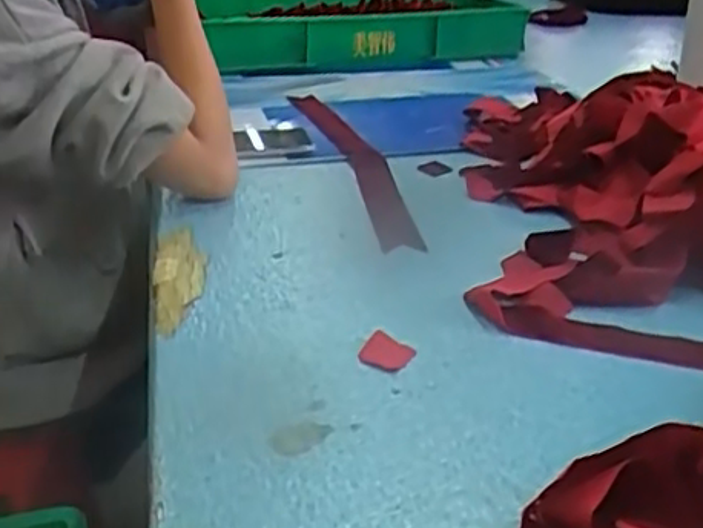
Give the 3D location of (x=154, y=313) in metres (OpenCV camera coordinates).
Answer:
(-0.139, 0.035, 0.626)

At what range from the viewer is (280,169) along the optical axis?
91.4cm

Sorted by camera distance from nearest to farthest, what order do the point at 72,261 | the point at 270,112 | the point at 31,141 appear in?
the point at 31,141, the point at 72,261, the point at 270,112

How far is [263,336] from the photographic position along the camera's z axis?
2.015ft

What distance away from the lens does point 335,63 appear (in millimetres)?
1303

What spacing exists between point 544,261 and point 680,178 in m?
0.133

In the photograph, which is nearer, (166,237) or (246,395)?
(246,395)

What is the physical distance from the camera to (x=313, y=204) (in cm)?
83.6

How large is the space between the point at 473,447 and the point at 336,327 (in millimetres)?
164

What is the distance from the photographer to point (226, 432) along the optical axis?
19.73 inches

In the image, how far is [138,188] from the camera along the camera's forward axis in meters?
0.802

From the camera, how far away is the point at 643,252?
2.216ft

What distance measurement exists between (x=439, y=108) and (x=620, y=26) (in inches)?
28.53

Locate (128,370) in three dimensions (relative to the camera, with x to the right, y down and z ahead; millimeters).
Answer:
(-228, 109, 910)

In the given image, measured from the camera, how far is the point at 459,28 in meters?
1.325

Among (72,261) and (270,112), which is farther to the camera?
(270,112)

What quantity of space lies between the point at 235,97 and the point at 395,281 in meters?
0.576

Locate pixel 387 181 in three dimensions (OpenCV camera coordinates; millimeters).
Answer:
(37, -84, 898)

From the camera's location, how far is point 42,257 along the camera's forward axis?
32.83 inches

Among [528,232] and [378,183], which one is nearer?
[528,232]

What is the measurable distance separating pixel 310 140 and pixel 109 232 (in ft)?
0.884

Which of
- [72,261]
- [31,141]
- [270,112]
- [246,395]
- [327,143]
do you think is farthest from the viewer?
[270,112]

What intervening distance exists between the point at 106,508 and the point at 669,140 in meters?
1.128
